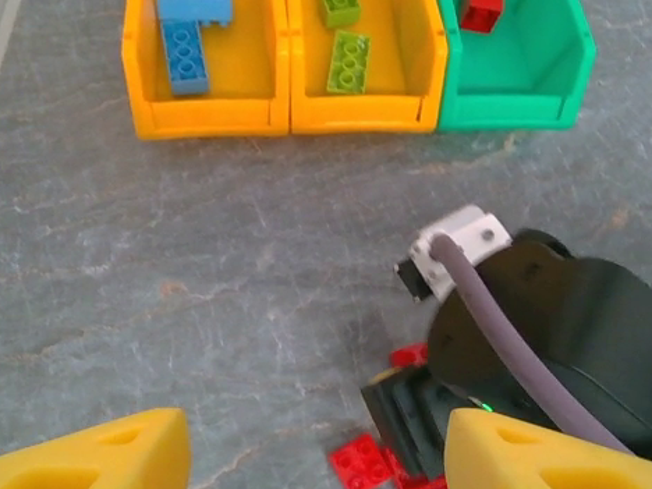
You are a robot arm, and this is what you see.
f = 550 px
**Question:** Need depth of pixel column 475, row 348 from the camera. (Unit: cm)
**Answer:** Estimated at 17.6 cm.

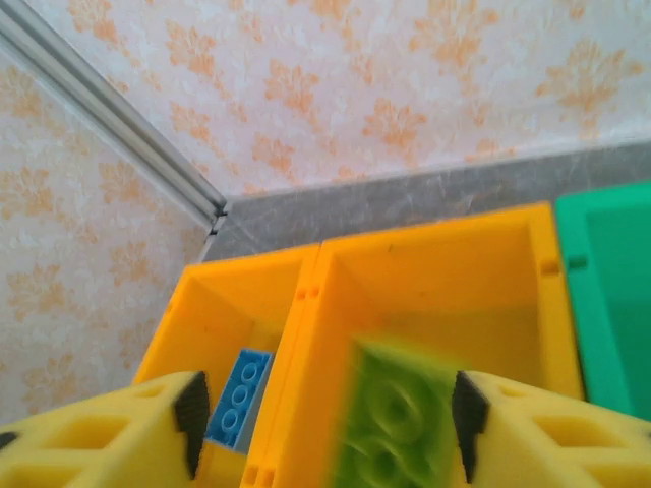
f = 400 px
**Question:** Need depth of pixel column 346, row 201 from the camera. (Unit: cm)
**Answer:** Estimated at 37.3 cm.

